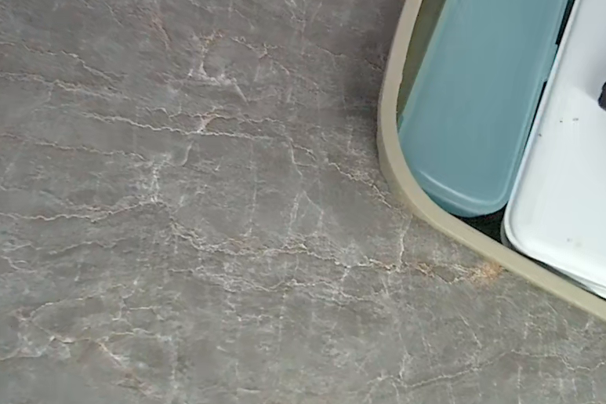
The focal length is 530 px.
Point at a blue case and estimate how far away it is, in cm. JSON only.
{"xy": [489, 58], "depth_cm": 31.9}
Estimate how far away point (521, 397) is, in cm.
33.5
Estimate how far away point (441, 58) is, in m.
0.308
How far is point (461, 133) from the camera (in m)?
0.303
